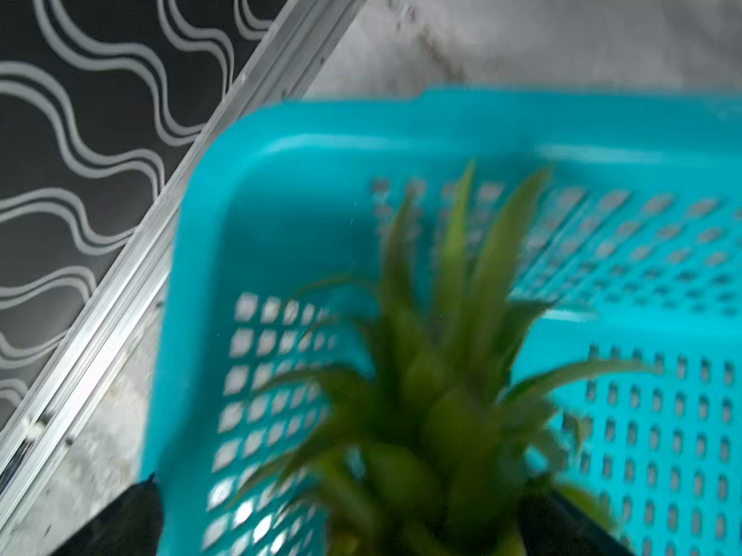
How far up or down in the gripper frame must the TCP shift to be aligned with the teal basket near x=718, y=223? up 0.056 m
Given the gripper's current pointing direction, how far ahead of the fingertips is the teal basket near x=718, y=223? roughly 0.041 m
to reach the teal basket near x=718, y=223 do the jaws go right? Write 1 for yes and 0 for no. 1
